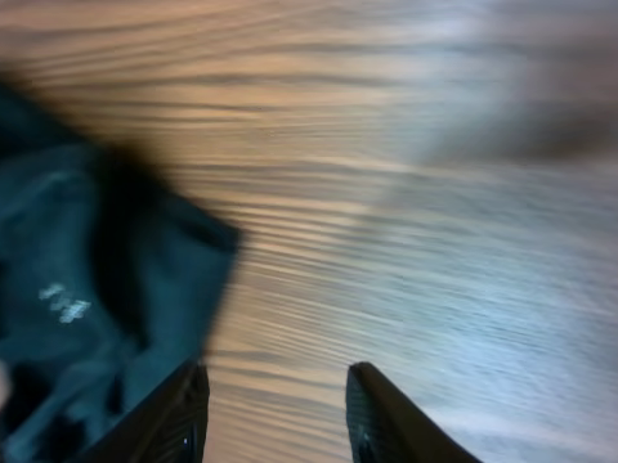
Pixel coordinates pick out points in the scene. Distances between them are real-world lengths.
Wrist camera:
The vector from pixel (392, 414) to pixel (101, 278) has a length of 15.6 cm.
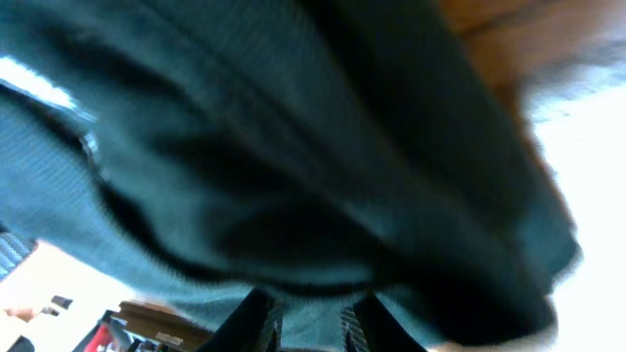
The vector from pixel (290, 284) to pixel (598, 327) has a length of 10.2 cm.
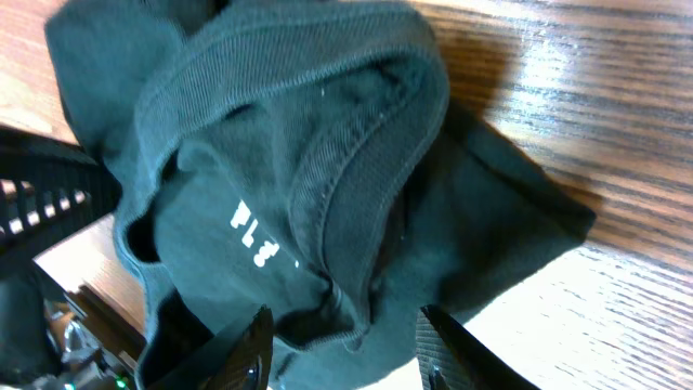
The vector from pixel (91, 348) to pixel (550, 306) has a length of 41.7 cm.
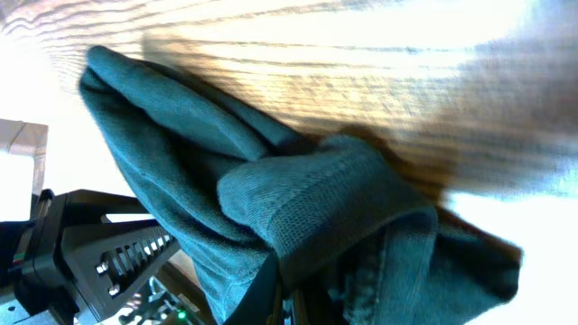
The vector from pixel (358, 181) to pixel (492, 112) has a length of 3.5 cm.
